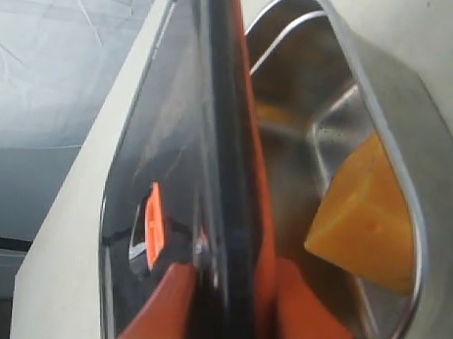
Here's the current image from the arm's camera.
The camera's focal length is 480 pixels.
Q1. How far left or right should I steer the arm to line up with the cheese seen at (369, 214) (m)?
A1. 0.049 metres to the right

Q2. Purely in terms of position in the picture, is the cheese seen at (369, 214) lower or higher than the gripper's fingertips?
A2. higher

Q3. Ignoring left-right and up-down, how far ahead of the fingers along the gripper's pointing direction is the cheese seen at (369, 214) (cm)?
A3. 5.5 centimetres

